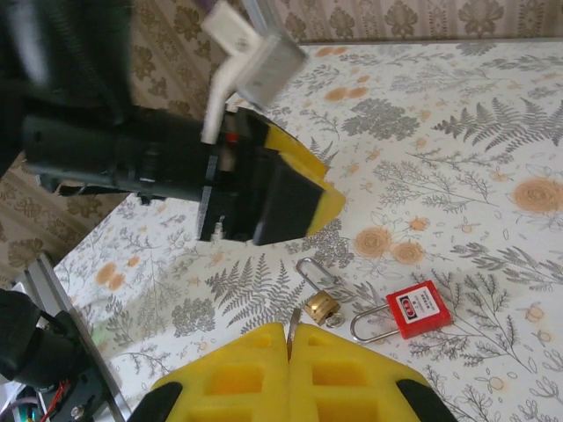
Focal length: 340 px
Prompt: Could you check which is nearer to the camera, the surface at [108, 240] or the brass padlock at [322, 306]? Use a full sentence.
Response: Looking at the surface at [108, 240] and the brass padlock at [322, 306], what sits nearer the lens is the brass padlock at [322, 306].

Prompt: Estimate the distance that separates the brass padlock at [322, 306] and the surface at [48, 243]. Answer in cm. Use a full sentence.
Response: Taking depth into account, the brass padlock at [322, 306] and the surface at [48, 243] are 62.0 centimetres apart.

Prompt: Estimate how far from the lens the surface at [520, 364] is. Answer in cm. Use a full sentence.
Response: Measured from the camera, the surface at [520, 364] is 26.8 centimetres away.

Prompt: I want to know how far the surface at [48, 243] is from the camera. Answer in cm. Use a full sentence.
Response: The camera sees the surface at [48, 243] at a depth of 69.2 centimetres.

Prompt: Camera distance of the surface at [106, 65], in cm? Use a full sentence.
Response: Seen from the camera, the surface at [106, 65] lies at a depth of 16.8 centimetres.

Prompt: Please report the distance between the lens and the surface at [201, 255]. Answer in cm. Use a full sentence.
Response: In this image, the depth of the surface at [201, 255] is roughly 49.4 centimetres.

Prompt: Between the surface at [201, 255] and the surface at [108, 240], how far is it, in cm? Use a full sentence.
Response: The straight-line distance between the surface at [108, 240] and the surface at [201, 255] is 23.4 centimetres.

